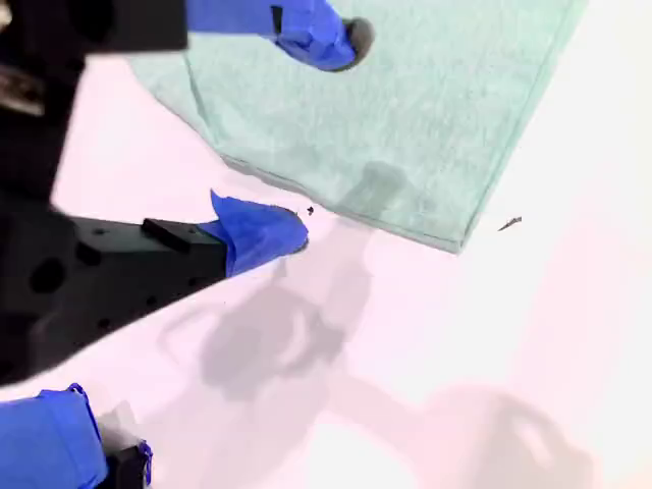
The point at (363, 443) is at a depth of 0.168 m.
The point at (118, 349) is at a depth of 0.221 m.
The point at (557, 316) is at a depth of 0.152 m.
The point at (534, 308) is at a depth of 0.155 m.
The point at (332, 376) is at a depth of 0.179 m.
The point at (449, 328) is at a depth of 0.165 m.
